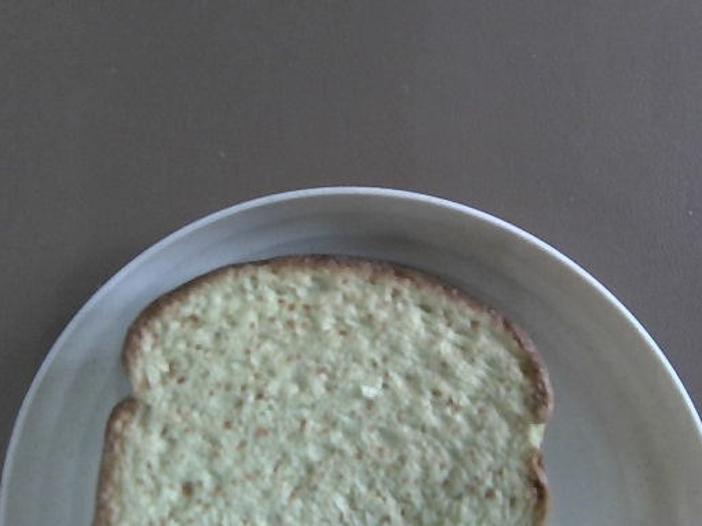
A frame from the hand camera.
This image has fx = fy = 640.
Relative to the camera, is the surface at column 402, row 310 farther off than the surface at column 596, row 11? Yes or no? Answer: No.
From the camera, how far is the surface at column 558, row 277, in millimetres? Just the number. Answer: 186
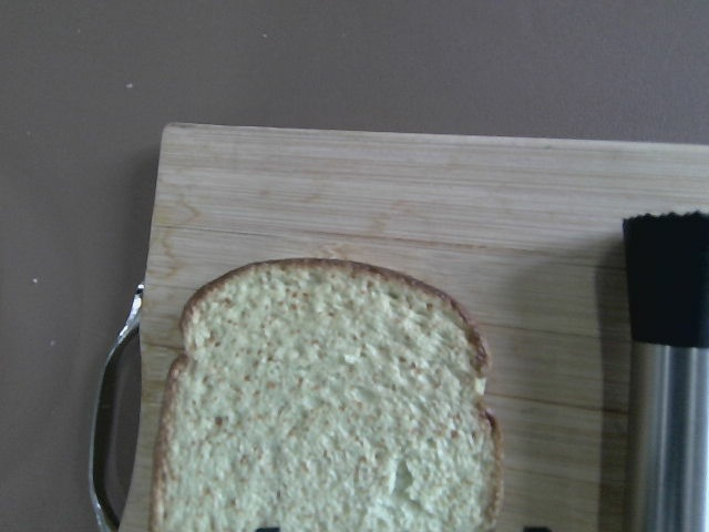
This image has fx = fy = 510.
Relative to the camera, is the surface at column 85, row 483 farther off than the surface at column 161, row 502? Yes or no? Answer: Yes.
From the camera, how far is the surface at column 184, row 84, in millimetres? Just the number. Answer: 217
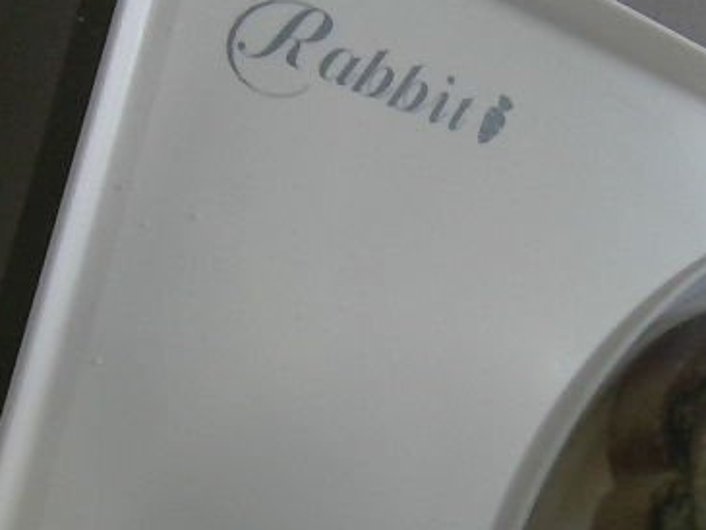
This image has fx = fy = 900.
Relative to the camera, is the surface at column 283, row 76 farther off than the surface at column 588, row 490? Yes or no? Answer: Yes.
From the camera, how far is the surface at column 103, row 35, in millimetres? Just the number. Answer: 225
